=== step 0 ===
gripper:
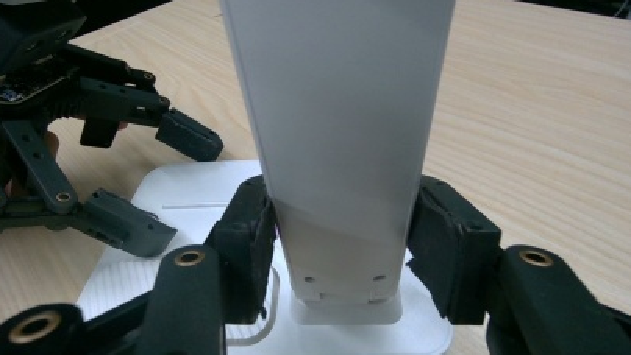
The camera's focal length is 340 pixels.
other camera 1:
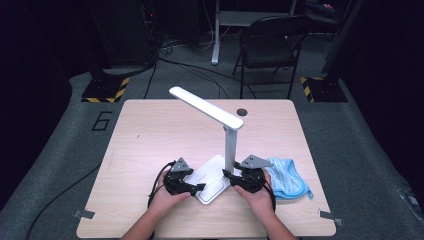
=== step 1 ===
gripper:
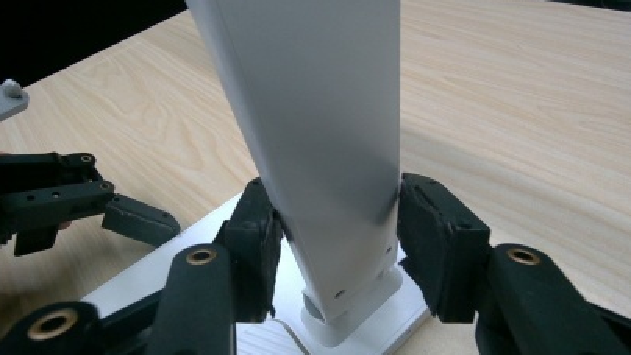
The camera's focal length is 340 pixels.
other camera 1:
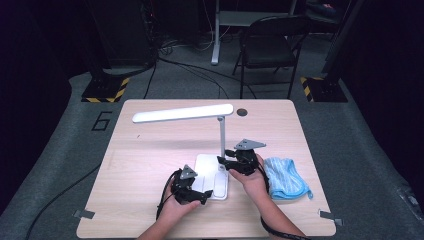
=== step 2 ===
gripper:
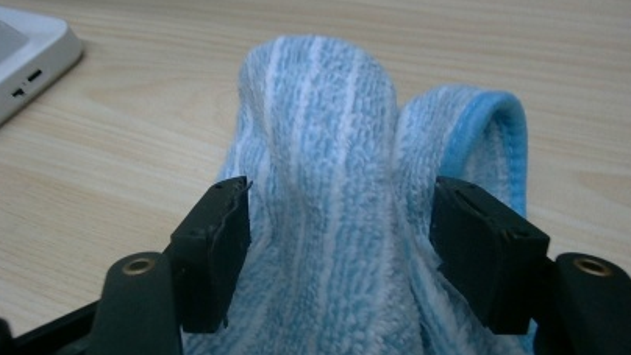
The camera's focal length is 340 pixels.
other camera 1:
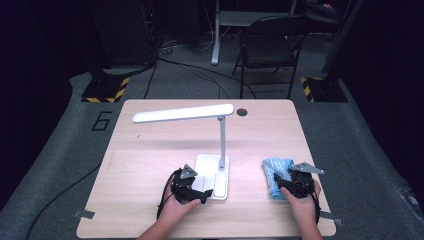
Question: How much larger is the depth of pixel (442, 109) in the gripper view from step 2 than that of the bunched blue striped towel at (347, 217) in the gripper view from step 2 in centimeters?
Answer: 2.6 cm.

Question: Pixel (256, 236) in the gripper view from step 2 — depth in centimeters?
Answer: 9.8 cm.

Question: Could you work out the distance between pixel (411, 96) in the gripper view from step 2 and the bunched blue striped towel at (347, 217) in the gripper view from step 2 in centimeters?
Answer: 10.4 cm.

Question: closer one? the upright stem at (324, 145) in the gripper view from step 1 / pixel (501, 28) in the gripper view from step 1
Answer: The upright stem at (324, 145) in the gripper view from step 1.

